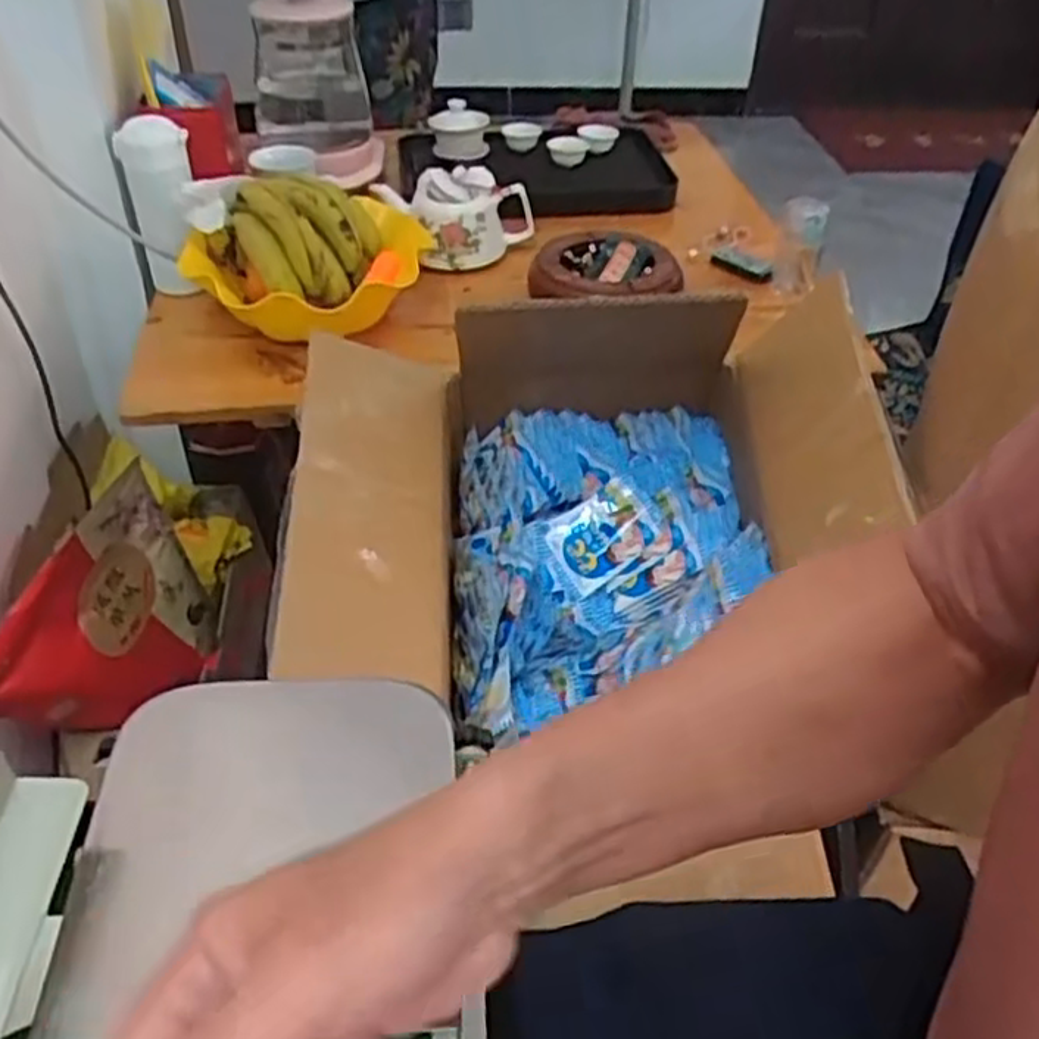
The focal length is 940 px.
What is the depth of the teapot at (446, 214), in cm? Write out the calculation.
Endpoints: (370, 191), (527, 191)
Real size ≈ 18.1 cm
Apparent size = 527 - 370 = 157 px
Depth = focal length × real size / apparent size = 940 × 18.1 / 157 = 108.4 cm
